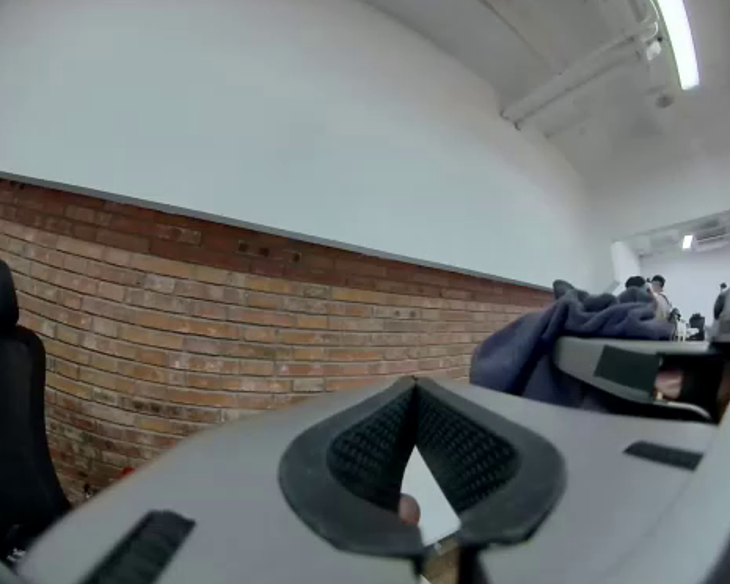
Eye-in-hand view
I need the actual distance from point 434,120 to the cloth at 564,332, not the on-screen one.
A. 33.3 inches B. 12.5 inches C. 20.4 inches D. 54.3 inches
D
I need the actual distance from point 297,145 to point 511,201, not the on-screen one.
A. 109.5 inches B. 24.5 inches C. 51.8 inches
C
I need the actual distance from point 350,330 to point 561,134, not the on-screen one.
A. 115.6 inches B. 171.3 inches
A
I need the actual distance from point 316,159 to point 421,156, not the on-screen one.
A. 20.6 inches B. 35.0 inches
A
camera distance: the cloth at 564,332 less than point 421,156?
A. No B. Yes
B
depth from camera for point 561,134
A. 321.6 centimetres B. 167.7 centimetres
B
